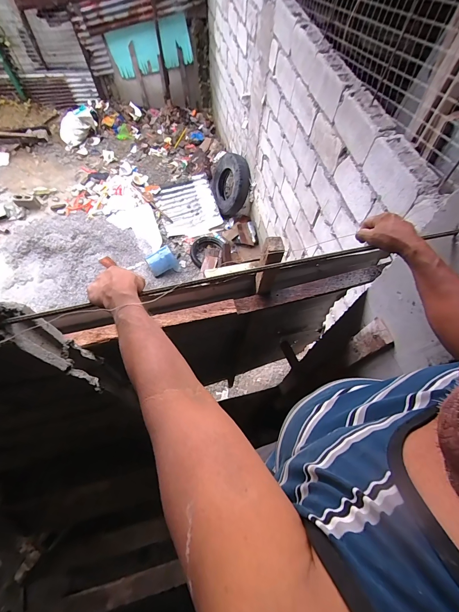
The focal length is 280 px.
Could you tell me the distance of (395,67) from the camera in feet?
4.452

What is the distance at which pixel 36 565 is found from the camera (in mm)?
1009

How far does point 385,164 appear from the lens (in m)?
1.343

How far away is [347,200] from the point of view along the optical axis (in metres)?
1.694

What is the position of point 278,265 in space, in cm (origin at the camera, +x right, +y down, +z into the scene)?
(9.4, -7.8, 54.6)

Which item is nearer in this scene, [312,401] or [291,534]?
[291,534]

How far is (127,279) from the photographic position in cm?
48.0

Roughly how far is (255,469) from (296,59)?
258.6 cm

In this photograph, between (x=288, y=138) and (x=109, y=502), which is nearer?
(x=109, y=502)

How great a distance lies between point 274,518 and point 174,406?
0.136 m

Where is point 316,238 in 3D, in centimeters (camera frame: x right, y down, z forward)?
(65.0, -50.3, 210.6)

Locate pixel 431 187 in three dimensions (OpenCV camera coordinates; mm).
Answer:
(860, -505, 1200)

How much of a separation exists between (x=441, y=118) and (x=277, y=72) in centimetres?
161.4

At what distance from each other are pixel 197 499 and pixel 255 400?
7.271ft

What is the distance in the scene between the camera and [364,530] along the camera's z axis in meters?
0.170

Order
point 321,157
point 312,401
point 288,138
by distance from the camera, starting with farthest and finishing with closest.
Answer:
point 288,138
point 321,157
point 312,401

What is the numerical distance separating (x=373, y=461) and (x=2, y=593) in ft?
4.694

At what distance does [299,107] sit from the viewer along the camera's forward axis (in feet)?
6.623

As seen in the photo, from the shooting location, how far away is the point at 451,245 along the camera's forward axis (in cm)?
61.8

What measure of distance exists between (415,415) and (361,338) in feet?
2.431

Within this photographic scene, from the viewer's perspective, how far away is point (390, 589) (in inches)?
5.52

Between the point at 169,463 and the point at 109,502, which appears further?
the point at 109,502

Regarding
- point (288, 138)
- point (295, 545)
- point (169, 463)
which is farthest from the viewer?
point (288, 138)
